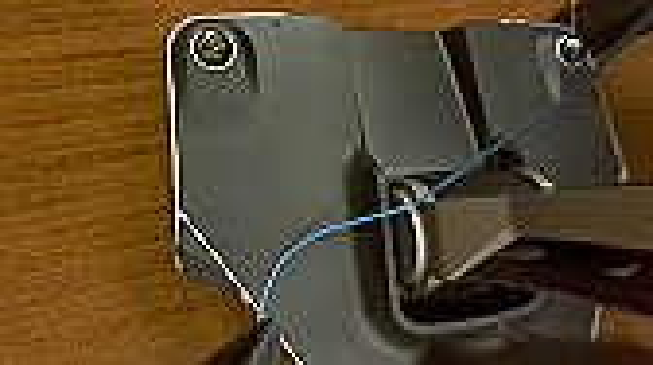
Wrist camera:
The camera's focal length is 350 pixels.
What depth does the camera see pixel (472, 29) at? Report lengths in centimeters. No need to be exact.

53 cm

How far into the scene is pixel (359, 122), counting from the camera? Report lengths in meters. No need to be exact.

0.45 m

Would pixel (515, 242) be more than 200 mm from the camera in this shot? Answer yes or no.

Yes

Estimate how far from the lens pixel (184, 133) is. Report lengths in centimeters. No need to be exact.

41 cm

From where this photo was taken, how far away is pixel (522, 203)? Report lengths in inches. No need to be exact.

11 in

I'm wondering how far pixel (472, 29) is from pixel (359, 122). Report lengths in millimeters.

248 mm

